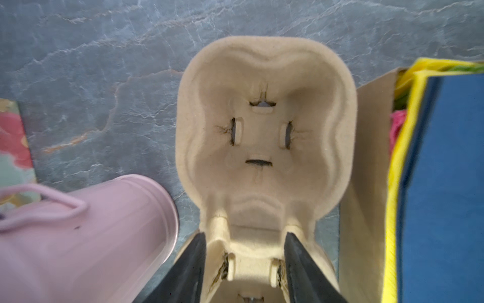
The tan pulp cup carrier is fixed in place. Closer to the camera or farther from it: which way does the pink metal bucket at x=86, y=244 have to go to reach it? farther
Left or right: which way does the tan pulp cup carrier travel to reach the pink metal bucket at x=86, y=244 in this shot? left
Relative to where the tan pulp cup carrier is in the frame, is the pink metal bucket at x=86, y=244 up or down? down
